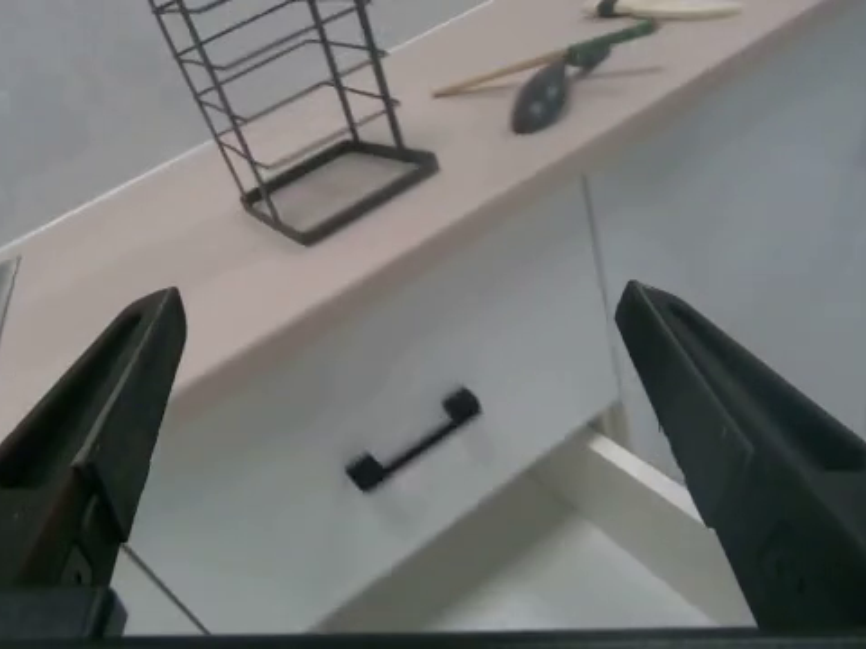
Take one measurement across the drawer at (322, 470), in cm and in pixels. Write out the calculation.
Real span ≈ 37.0 cm
Edge pixels: (152, 570), (602, 306)
Span in the image = √((602 − 152)² + (570 − 306)²) = 522 px
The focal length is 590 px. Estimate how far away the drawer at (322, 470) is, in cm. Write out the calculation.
Distance from the camera = focal length × real span ÷ span in the image = 590 × 37.0 ÷ 522 = 41.8 cm
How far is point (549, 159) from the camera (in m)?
0.38
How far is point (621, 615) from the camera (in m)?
0.53
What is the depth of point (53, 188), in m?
0.79
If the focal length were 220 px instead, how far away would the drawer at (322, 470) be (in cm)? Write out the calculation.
Distance from the camera = focal length × real span ÷ span in the image = 220 × 37.0 ÷ 522 = 15.6 cm
